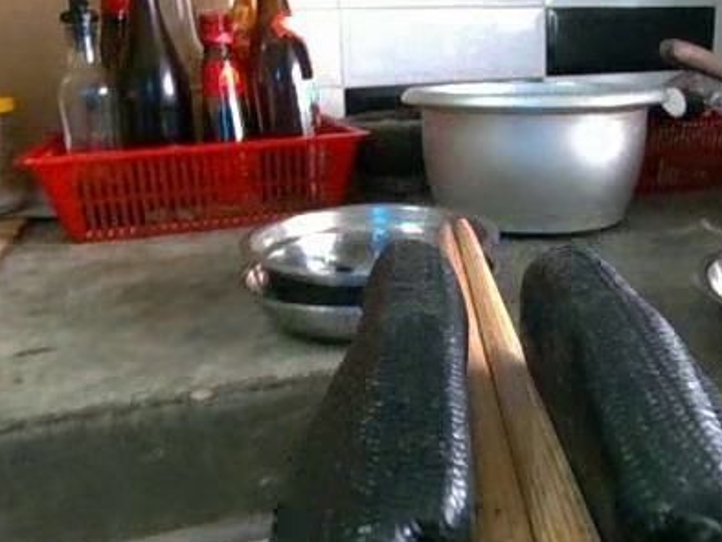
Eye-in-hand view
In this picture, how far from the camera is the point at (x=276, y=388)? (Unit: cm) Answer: Estimated at 40.1 cm.
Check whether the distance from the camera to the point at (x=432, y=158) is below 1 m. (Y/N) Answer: Y
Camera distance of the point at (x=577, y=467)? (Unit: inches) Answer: About 2.8 in.
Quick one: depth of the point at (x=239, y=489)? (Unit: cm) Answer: Depth: 41.3 cm.
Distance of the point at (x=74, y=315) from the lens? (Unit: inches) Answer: 20.3 in or so.
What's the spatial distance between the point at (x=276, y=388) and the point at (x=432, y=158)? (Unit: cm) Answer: Best guess: 33.8 cm.
